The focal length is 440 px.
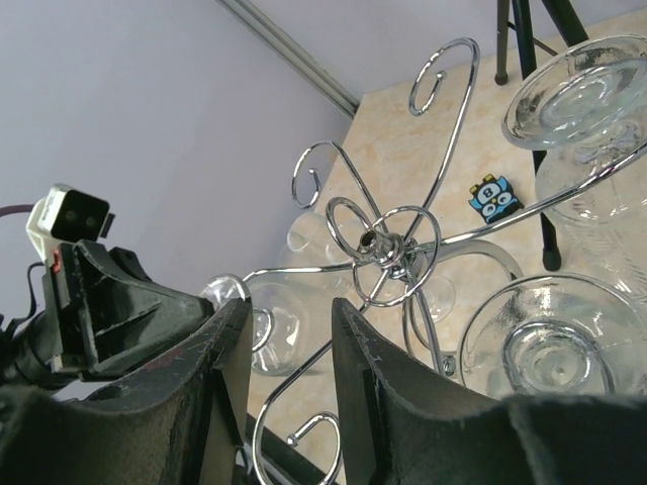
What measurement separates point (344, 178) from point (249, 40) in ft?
1.091

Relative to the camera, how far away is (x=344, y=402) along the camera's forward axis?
110 mm

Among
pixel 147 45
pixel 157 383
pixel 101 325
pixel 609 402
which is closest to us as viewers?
pixel 609 402

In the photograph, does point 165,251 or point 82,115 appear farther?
point 165,251

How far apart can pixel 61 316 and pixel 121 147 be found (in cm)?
52.1

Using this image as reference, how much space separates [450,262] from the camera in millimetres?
609

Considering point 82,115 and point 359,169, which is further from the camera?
point 359,169

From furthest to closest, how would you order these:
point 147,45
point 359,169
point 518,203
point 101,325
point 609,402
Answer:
1. point 359,169
2. point 147,45
3. point 518,203
4. point 101,325
5. point 609,402

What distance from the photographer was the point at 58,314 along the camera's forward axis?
28.3 centimetres

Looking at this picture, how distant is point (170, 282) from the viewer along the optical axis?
0.794 meters

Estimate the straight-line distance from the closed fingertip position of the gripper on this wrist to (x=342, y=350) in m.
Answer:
0.037

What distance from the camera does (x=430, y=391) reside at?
0.243 feet

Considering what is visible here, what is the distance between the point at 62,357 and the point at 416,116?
0.691 meters

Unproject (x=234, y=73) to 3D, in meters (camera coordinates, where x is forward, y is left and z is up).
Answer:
(0.847, 0.176, 0.331)

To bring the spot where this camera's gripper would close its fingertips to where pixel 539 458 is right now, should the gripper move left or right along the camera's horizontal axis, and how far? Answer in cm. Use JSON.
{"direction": "right", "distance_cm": 2.7}

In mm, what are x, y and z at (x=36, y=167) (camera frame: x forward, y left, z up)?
(653, 447, 118)

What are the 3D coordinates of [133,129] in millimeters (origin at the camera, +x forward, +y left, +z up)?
(740, 329, 196)

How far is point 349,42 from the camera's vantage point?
84.1cm

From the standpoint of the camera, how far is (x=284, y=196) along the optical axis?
0.937 meters

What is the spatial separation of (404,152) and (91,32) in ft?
1.839

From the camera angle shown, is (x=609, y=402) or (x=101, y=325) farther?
(x=101, y=325)

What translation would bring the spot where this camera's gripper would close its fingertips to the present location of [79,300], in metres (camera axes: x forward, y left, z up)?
(0.142, 0.156, -0.018)

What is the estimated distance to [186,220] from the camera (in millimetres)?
808

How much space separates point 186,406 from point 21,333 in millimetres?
321

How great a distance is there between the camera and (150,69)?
0.749m

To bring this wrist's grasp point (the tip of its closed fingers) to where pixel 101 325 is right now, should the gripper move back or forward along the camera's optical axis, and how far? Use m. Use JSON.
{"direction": "forward", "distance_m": 0.138}

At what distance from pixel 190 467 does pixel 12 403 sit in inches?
1.54
